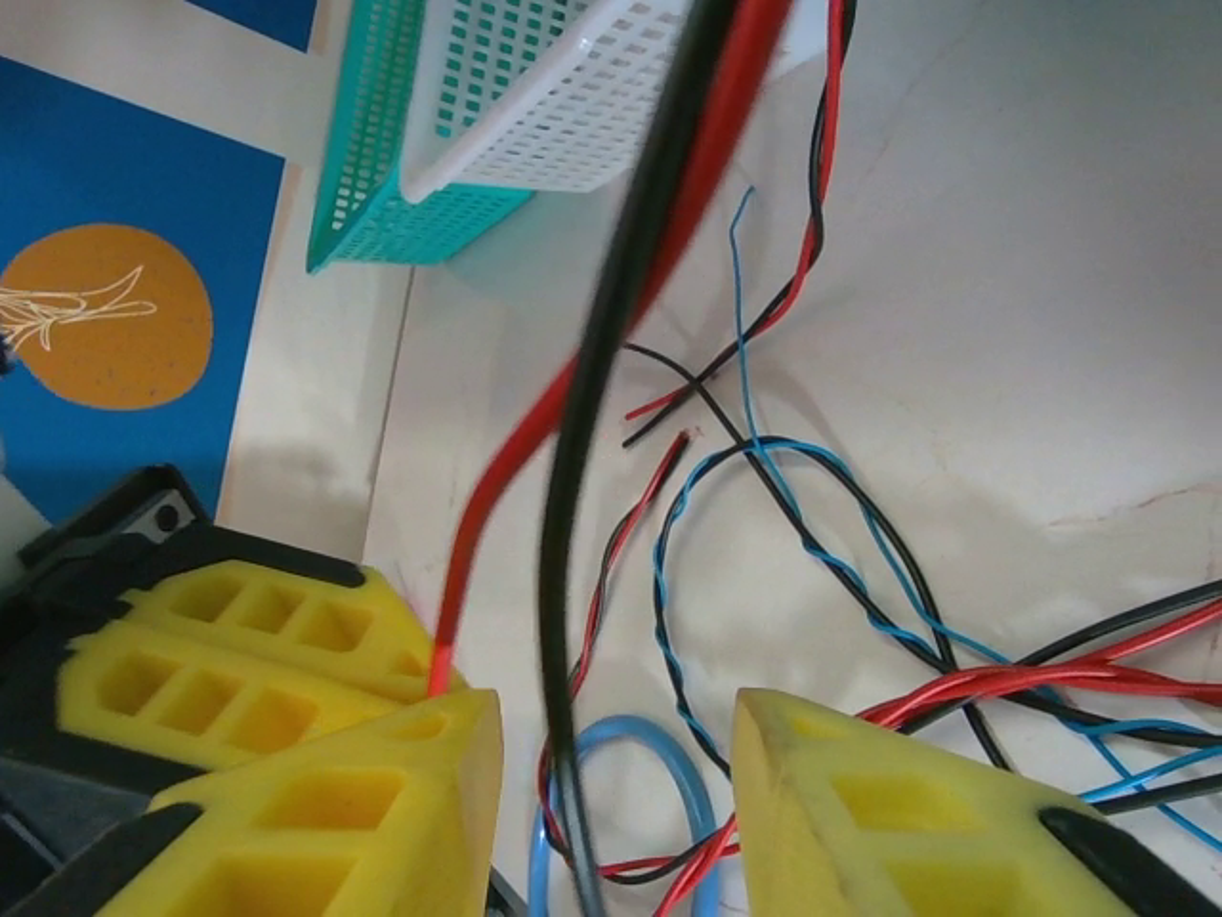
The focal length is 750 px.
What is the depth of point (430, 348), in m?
0.656
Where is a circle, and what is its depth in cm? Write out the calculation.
Position in the image: (104, 304)
Edges: (106, 224), (106, 407)
Size in pixels = 407 - 224 = 183 px
Physical size ≈ 15.9 cm
Depth = focal length * physical size / size in pixels = 750 * 15.9 / 183 = 65.2 cm
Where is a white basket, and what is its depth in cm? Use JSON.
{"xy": [537, 90], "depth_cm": 27.8}
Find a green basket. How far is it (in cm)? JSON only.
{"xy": [367, 220], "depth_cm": 50.3}
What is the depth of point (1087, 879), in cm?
5.5
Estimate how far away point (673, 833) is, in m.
0.299
